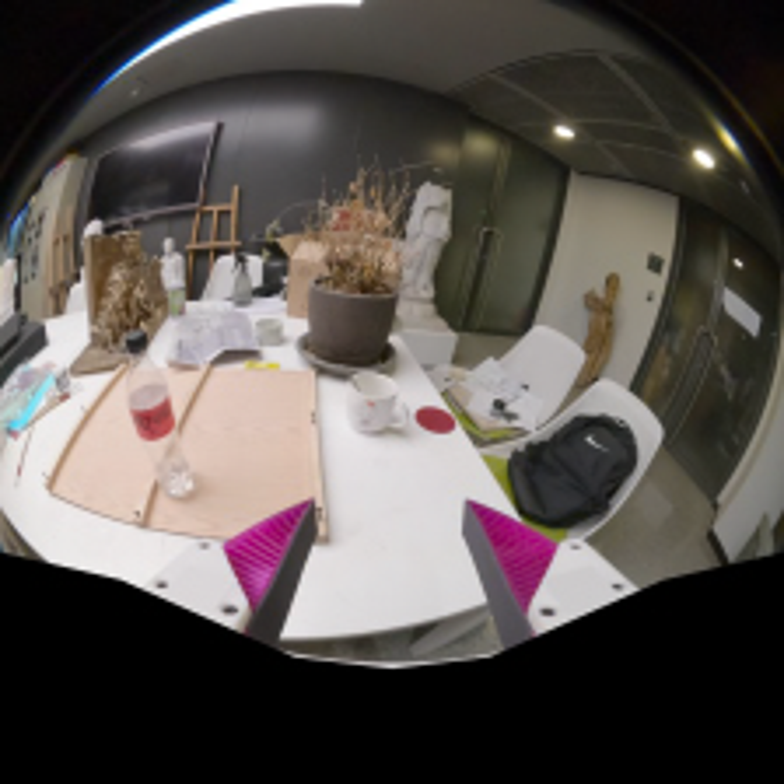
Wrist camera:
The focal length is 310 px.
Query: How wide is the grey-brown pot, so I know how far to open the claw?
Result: roughly 19.5 cm
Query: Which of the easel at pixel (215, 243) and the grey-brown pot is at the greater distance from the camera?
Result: The easel, by depth.
